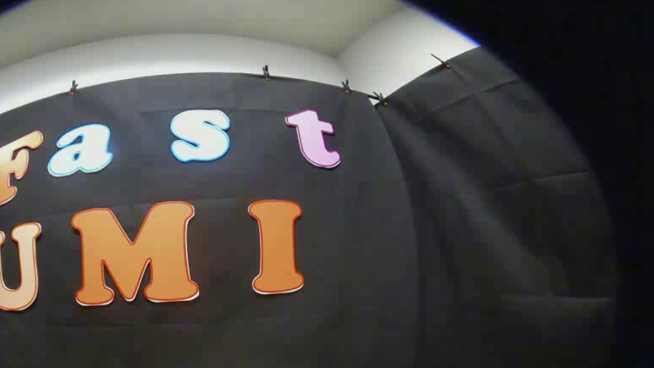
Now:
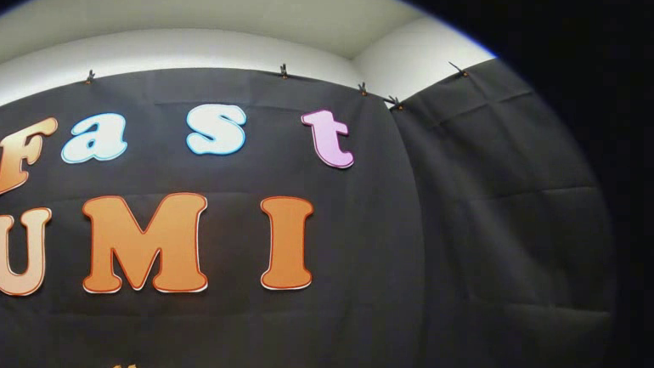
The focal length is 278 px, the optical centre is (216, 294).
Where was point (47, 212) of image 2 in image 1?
[37, 226]
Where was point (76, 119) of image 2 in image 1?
[60, 131]
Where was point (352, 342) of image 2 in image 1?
[348, 342]
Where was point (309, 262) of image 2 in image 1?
[300, 264]
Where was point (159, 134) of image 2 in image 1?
[143, 143]
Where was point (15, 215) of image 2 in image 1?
[6, 231]
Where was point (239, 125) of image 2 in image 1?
[223, 130]
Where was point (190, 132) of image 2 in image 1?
[174, 139]
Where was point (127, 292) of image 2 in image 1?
[120, 303]
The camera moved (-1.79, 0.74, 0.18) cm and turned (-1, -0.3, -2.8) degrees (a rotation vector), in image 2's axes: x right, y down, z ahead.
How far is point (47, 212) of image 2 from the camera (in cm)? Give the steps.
Same point in image 1: (37, 226)
Lens distortion: too large to triangulate
Depth by eye ≈ 72.2 cm
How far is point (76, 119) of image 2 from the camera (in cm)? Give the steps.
Same point in image 1: (60, 131)
Lens distortion: too large to triangulate
Depth by eye ≈ 69.9 cm
